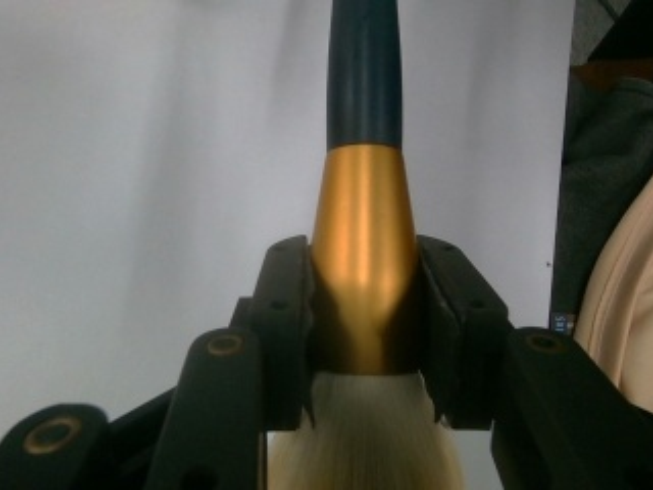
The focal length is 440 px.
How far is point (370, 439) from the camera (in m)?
0.071
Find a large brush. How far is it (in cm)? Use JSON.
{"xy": [374, 446], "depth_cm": 7.0}
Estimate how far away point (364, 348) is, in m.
0.074
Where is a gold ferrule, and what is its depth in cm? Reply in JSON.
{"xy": [364, 243], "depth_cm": 7.7}
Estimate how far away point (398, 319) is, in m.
0.076
